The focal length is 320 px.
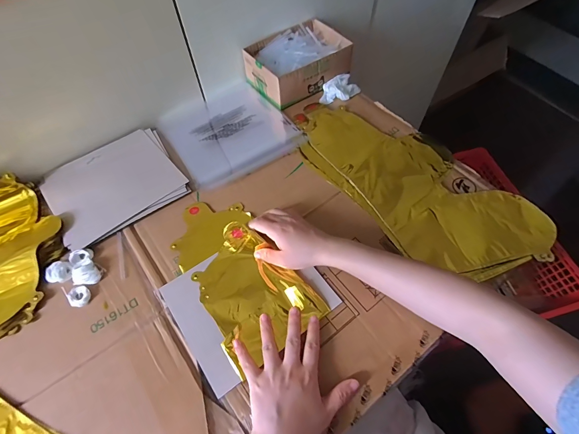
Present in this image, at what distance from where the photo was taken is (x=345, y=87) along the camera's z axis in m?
0.647

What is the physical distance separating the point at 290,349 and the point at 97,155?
0.475 metres

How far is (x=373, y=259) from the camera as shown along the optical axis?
390mm

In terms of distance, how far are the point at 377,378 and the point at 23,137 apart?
2.177 feet

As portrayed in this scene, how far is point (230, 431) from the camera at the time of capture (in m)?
0.364

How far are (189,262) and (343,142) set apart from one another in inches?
13.26

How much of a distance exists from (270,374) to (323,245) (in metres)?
0.167

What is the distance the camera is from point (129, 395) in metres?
0.378

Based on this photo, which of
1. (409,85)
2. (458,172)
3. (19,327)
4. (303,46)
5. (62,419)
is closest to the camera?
(62,419)

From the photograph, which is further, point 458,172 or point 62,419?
point 458,172

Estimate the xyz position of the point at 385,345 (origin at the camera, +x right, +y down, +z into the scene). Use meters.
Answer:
(0.123, 0.166, 0.409)

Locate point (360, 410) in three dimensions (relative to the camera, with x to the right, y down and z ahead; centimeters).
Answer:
(8.3, 22.7, 37.2)

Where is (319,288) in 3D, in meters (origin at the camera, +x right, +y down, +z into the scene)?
(0.042, 0.099, 0.439)

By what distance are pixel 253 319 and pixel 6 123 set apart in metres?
0.506

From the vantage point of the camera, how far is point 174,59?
623 millimetres

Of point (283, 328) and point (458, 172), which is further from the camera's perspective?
point (458, 172)

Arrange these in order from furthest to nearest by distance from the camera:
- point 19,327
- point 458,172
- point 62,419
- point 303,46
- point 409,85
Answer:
point 409,85
point 303,46
point 458,172
point 19,327
point 62,419

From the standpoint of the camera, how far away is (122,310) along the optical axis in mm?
431

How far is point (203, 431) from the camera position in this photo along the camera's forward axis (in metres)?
0.359

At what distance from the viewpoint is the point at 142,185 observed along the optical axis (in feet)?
1.748

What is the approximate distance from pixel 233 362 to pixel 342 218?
253 millimetres

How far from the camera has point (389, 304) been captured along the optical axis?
1.417ft

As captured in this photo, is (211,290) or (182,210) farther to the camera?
(182,210)
